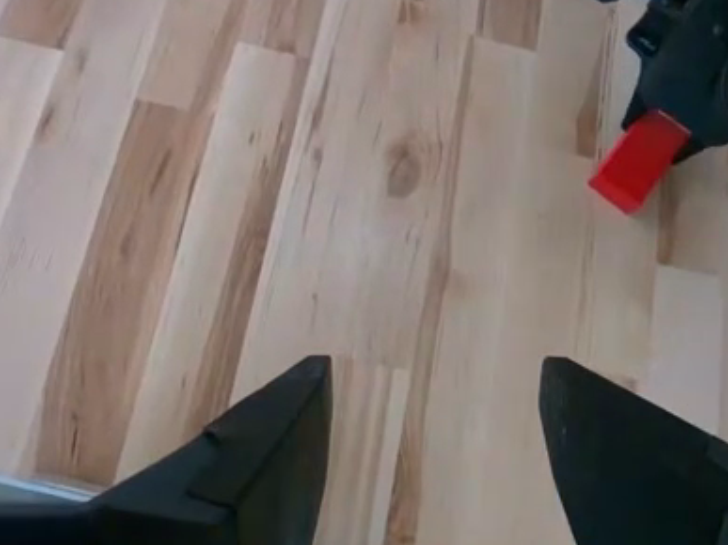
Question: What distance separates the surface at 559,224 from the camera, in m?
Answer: 0.351 m

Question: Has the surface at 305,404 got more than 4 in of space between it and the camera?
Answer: no

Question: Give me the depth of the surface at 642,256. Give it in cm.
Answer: 35.2 cm

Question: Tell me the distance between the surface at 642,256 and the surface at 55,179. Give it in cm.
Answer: 33.0 cm

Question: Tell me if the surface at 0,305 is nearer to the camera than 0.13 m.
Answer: no

